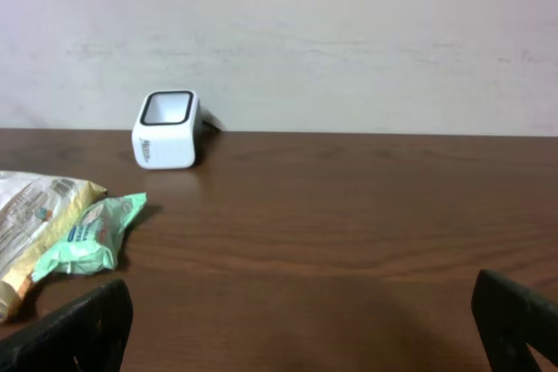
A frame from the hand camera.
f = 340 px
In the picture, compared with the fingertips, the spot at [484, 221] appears higher.
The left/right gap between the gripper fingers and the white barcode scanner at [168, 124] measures 18.4 cm to the left.
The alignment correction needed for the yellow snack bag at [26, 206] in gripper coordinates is 26.9 cm to the left and 8.5 cm down.
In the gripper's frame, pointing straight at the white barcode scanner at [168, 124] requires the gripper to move down.
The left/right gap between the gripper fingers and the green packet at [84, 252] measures 19.5 cm to the left.
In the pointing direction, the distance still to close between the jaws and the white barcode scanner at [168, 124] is 39.8 cm.
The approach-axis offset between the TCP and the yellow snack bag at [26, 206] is 21.7 cm.
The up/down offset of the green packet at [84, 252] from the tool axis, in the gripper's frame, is 11.2 cm down.
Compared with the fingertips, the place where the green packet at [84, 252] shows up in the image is higher.
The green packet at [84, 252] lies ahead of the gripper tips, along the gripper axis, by 17.8 cm.
